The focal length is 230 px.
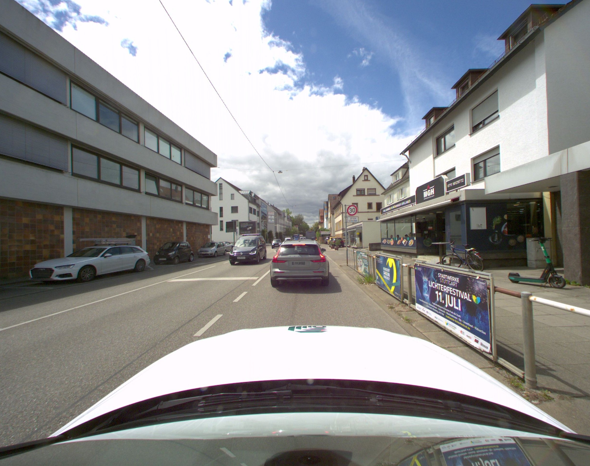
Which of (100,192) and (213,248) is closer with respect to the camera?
(100,192)

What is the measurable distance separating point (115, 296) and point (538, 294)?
1090cm

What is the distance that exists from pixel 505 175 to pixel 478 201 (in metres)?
1.48

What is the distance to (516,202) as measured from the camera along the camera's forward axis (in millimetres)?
8964

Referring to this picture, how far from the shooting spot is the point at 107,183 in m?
15.9

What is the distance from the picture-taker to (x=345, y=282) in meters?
7.90

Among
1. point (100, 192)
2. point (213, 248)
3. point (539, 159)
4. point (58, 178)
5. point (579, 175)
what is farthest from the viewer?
point (213, 248)

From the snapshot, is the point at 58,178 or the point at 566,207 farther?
the point at 58,178

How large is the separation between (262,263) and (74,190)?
35.5ft

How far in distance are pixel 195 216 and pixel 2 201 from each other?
46.3ft

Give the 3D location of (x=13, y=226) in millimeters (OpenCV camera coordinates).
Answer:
(-12668, -263, 11130)

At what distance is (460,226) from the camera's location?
9466 mm

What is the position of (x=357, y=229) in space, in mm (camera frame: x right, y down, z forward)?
(7157, -401, 26400)

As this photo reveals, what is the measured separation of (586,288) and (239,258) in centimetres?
1388

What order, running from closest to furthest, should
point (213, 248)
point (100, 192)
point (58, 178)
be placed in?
point (58, 178), point (100, 192), point (213, 248)

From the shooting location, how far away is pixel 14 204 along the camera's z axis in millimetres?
11236

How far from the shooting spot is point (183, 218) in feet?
74.6

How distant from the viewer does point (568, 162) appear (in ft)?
19.1

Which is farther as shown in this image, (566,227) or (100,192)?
(100,192)

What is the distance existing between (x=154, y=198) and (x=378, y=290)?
745 inches

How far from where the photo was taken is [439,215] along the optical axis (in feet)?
42.8

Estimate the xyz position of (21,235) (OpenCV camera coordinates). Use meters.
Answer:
(-12.65, 0.11, 11.40)

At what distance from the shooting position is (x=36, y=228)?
11.9m
